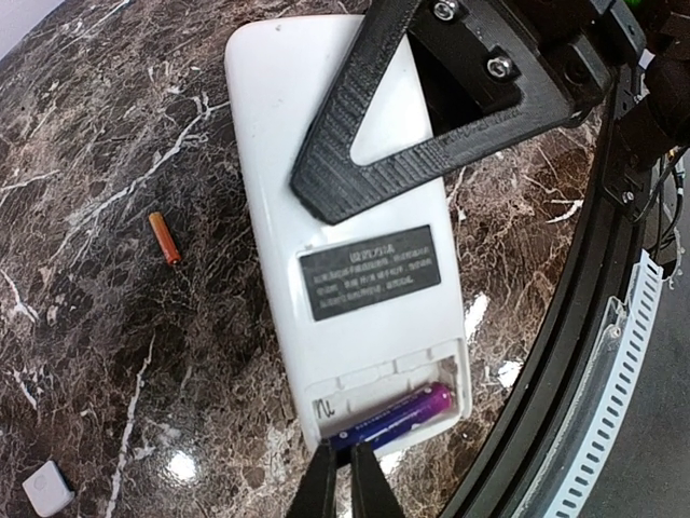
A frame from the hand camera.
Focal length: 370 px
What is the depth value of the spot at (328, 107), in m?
around 0.082 m

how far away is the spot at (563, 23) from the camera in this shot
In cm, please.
around 7.1 cm

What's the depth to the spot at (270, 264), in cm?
around 8.8 cm

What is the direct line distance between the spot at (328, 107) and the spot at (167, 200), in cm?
around 22.5 cm

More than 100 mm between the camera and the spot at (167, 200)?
yes

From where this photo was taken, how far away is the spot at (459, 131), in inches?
around 3.4 in

